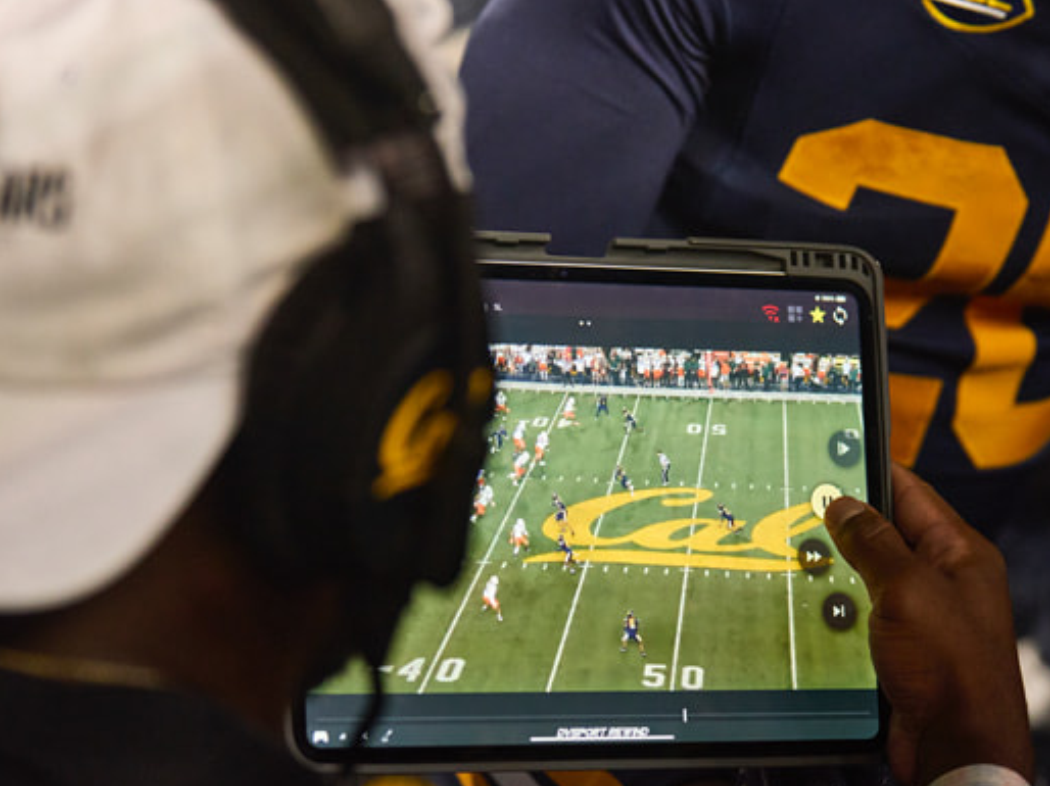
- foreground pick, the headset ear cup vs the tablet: headset ear cup
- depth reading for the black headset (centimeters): 78.4
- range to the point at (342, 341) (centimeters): 77.9
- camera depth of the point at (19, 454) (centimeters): 76.8
